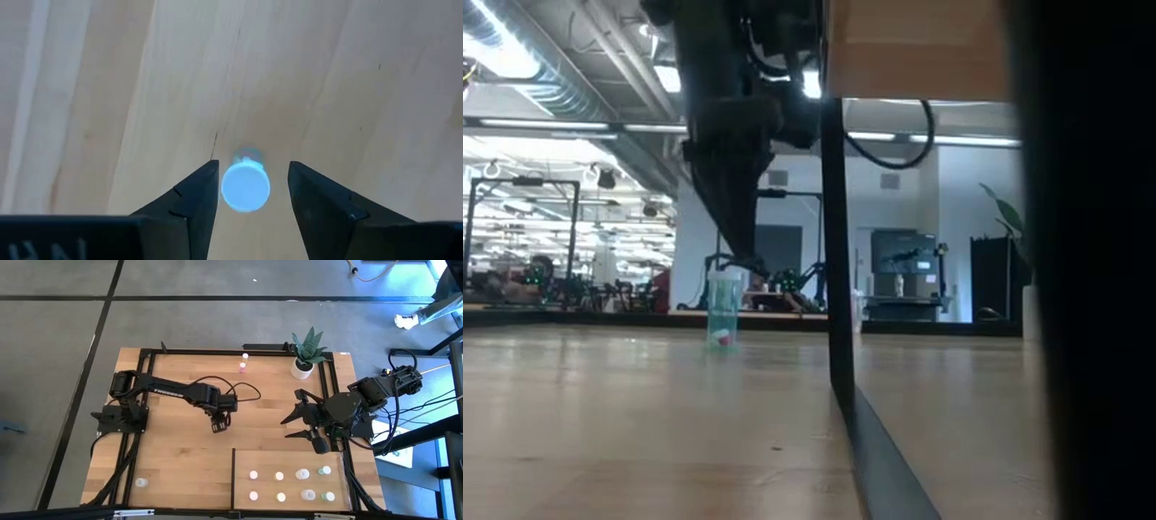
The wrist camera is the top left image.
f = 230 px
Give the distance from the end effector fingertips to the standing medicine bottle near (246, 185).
15 mm.
